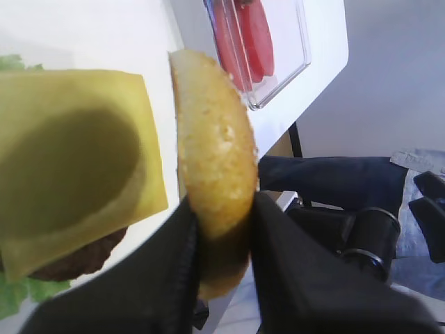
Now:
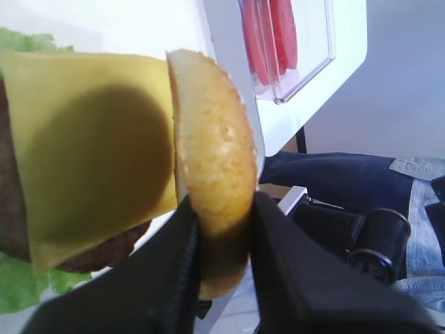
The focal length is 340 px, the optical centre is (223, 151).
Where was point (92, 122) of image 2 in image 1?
[60, 135]
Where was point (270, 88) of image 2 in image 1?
[245, 96]
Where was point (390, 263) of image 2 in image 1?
[381, 262]
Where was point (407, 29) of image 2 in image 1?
[393, 32]
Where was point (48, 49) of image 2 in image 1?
[16, 69]
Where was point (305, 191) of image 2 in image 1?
[295, 195]
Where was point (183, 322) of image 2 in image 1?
on the gripper
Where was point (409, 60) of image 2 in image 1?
[397, 62]
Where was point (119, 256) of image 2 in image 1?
[95, 263]
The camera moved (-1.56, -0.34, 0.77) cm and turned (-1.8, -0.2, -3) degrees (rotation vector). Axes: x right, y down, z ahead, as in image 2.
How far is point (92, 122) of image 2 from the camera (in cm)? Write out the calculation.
Same point in image 1: (60, 135)
Lens distortion: small
Corrected for the turn = (60, 135) rotated by (1.8, 0.2, 3) degrees = (62, 116)
Parallax in x = 62 - 92 = -30 px
Pixels from centre = 62 - 223 = -161 px
Depth = (focal length * move right - pixels from centre * move ahead) / parallax = (340 * (-1.56) - (-161) * 0.77) / (-30) = (-530.4 - (-123.97)) / (-30) = -406.43 / (-30) = 13.5 cm
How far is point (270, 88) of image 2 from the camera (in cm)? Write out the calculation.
Same point in image 1: (245, 96)
Lens distortion: small
Corrected for the turn = (245, 96) rotated by (1.8, 0.2, 3) degrees = (249, 86)
Parallax in x = 249 - 270 = -21 px
Pixels from centre = 249 - 223 = 26 px
Depth = (focal length * move right - pixels from centre * move ahead) / parallax = (340 * (-1.56) - 26 * 0.77) / (-21) = (-530.4 - 20.02) / (-21) = -550.42 / (-21) = 26.2 cm
